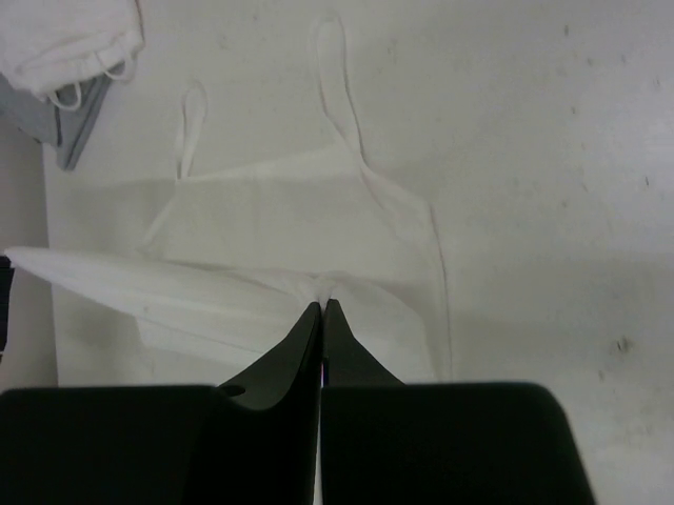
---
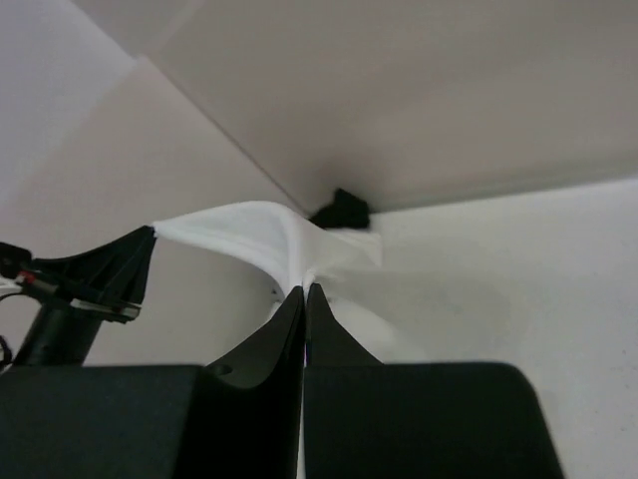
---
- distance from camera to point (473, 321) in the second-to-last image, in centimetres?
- Approximately 24.4 cm.
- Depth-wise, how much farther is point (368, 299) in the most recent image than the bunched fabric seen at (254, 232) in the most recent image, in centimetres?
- 50.8 cm behind.
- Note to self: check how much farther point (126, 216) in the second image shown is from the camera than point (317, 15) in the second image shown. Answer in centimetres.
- Something like 21.2 cm.
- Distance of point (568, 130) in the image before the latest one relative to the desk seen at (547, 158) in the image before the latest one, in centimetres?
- Estimated: 1.6 cm.
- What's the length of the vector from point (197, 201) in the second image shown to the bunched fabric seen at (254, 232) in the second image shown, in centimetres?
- approx 68.8 cm
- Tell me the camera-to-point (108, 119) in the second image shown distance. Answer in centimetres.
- Depth: 77.0 cm.
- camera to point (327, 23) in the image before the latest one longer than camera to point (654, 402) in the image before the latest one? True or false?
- True.
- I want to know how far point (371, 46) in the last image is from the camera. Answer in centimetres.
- Approximately 58.1 cm.
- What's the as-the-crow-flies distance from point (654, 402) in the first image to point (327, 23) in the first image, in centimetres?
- Looks like 29.9 cm.
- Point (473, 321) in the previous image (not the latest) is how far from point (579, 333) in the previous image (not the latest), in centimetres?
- My estimate is 5.5 cm.
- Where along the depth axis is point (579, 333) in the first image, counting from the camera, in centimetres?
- Looks like 21.2 cm.
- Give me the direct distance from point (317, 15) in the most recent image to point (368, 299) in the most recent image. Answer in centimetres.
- That's roughly 49.5 cm.
